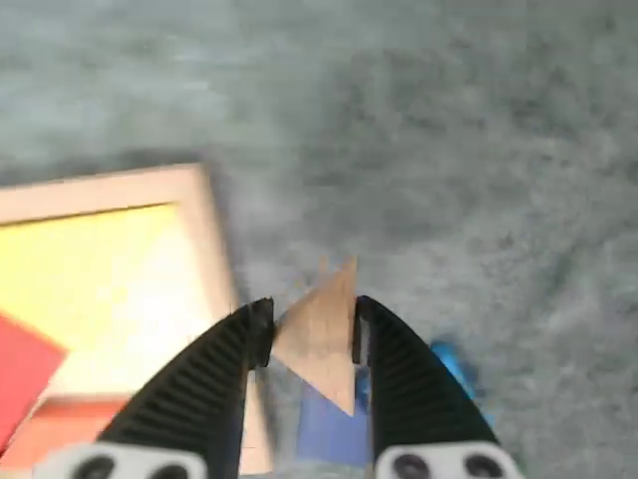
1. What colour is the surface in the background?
The surface is a mottled grey.
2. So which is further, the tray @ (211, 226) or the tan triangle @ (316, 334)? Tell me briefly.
Probably the tray.
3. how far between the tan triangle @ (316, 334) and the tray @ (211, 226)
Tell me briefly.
About 4.9 centimeters apart.
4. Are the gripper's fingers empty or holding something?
Holding something
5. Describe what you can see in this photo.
A dark two-fingered gripper reaches in from the bottom of the view over a mottled grey surface. On the left is part of a light wooden frame or tray with brightly coloured flat shapes in it. A few blue items lie near the gripper's fingers.
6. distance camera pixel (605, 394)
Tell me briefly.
About 16.2 centimeters.
